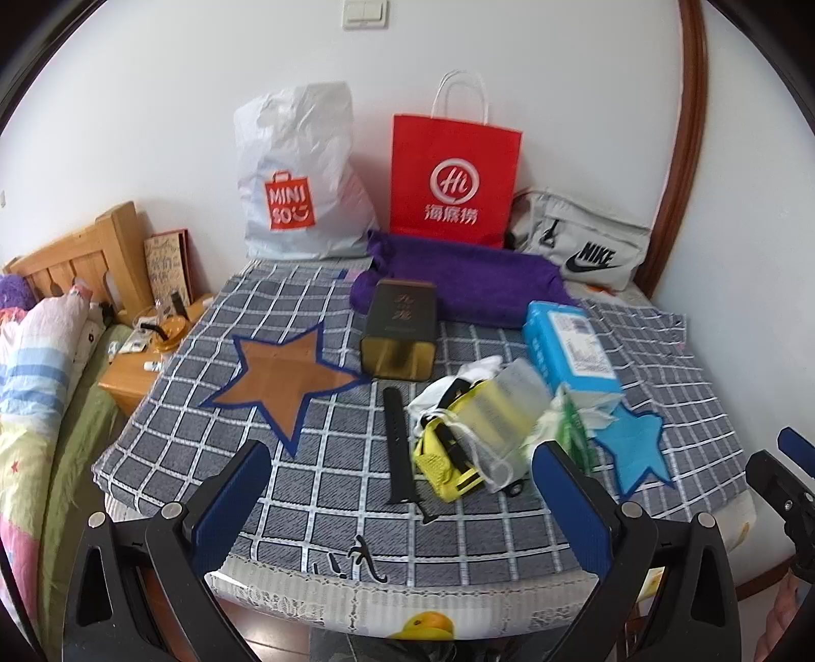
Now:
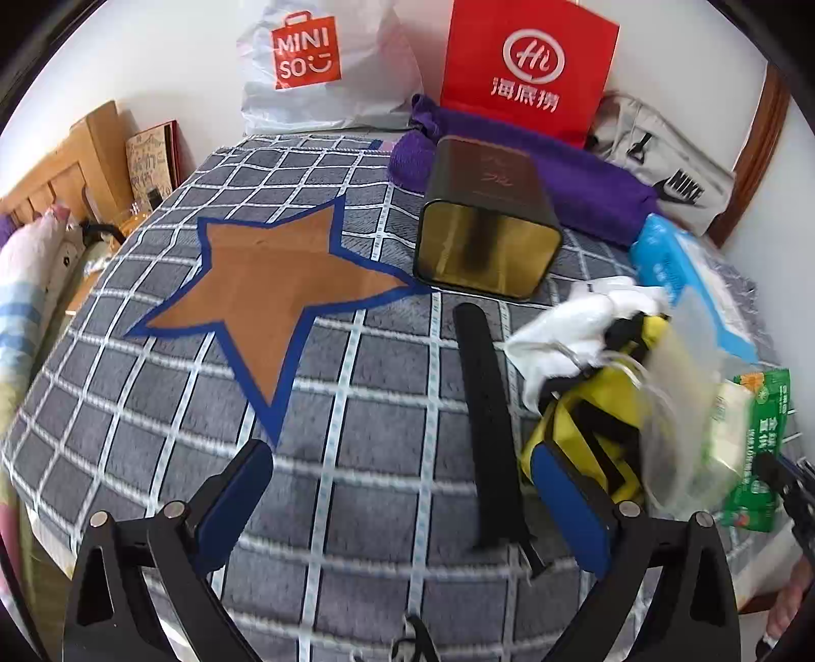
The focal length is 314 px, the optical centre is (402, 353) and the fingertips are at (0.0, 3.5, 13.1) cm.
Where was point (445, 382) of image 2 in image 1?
[376, 427]
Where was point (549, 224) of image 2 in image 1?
[430, 341]
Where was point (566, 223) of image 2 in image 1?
[471, 321]
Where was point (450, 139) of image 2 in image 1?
[382, 283]
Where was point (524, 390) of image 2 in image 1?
[415, 429]
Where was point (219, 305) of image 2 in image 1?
[257, 392]
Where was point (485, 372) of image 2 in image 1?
[397, 421]
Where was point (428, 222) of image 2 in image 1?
[365, 347]
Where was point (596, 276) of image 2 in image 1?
[485, 356]
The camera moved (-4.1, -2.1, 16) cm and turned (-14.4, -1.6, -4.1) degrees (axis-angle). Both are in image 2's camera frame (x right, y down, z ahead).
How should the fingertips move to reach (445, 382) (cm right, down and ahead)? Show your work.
In image 1: (376, 427)
Lens distortion: small
With the camera's turn undone = (376, 427) rotated by (14.4, 1.6, 4.1) degrees = (383, 345)
Disparity in x = 383 - 445 = -62 px
Pixels from centre = 383 - 402 = -19 px
Depth = (focal length · move right - pixels from centre · move ahead) / disparity = (314 · (-4.1) - (-19) · 16) / (-62) = (-1287.4 - (-304)) / (-62) = -983.4 / (-62) = 15.9 cm
Right of the camera = (x - centre x) · depth / focal length = (445 - 402) · 15.9 / 314 = 2.2 cm
Down from the camera = (y - centre y) · depth / focal length = (382 - 353) · 15.9 / 314 = 1.5 cm
Offset = (right, down, depth) - fingertips = (2.2, 1.5, 15.9) - (0.0, 3.5, 13.1) = (2.2, -2.0, 2.8) cm
Would the fingertips close on that exact spot? no
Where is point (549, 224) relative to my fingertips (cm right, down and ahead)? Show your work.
In image 1: (430, 341)
Lens distortion: too large to triangulate
Depth by eye ≈ 14.1 cm
Right of the camera ≈ 7.7 cm
Down from the camera ≈ -6.8 cm
Offset = (right, down, depth) - fingertips = (7.7, -6.8, 14.1) - (0.0, 3.5, 13.1) = (7.7, -10.3, 1.0) cm
Would the fingertips close on that exact spot? no
